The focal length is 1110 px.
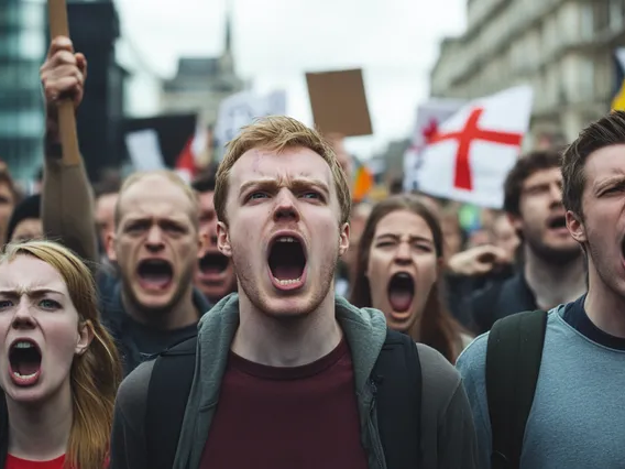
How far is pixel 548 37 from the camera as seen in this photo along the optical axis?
218ft

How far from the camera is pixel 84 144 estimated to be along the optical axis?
11386 millimetres

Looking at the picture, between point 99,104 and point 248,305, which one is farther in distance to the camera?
point 99,104

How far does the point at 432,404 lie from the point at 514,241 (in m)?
4.52

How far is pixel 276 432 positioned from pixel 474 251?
3.54 m

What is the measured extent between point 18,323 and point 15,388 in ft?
0.65

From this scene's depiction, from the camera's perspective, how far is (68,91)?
4.05m

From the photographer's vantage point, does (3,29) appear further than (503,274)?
Yes

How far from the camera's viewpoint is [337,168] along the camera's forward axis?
2.99 m

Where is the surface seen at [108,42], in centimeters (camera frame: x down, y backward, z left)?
(-188, -1079, 199)

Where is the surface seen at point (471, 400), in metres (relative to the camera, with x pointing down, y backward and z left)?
(0.46, -3.09, -0.44)

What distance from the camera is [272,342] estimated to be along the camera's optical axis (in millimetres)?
2818

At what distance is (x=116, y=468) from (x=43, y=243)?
42.1 inches

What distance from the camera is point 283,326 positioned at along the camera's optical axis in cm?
282

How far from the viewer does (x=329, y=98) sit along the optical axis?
6247mm

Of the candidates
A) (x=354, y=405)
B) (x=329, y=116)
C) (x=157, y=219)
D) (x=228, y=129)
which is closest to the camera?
(x=354, y=405)

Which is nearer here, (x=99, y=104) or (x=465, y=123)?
(x=465, y=123)

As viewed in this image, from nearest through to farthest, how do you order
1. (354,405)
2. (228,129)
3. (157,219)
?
1. (354,405)
2. (157,219)
3. (228,129)

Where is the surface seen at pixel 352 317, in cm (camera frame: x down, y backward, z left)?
(22, -290, -11)

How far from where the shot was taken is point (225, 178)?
2990mm

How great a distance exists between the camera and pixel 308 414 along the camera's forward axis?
8.90ft

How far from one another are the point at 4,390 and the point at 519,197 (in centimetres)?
287

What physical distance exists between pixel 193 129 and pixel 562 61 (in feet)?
185
